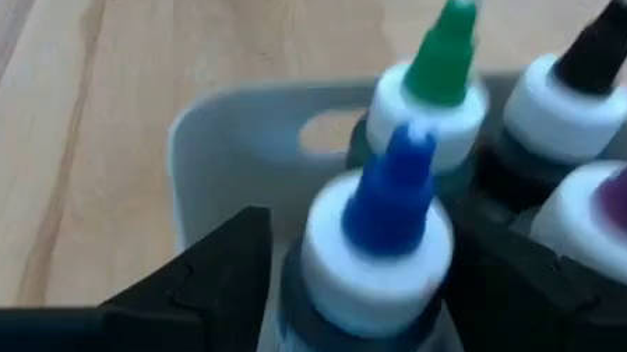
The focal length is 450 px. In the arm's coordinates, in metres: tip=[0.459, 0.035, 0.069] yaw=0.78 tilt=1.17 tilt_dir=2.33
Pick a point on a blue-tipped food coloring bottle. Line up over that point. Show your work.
Blue-tipped food coloring bottle: pixel (380, 240)
Where the gripper would land: (330, 347)
Error right in the picture: about 0.001 m
Error up in the picture: about -0.023 m (as if seen from straight overhead; perspective puts the point's pixel above the landing spot)
Picture right, in the arm's axes = (cos(yaw), sin(yaw)) = (cos(0.78), sin(0.78)) = (0.711, 0.703)
Picture up, in the arm's axes = (-sin(yaw), cos(yaw)) = (-0.703, 0.711)
Move = error right * picture right + error up * picture up = 0.001 * (0.711, 0.703) + (-0.023) * (-0.703, 0.711) = (0.017, -0.016) m
Target = tip + move = (0.459, 0.035) + (0.017, -0.016) = (0.476, 0.019) m
Length of the move = sqrt(0.017^2 + (-0.016)^2) = 0.023 m
Lined up before the move (within 0.02 m)? 0.023 >= 0.02, so no
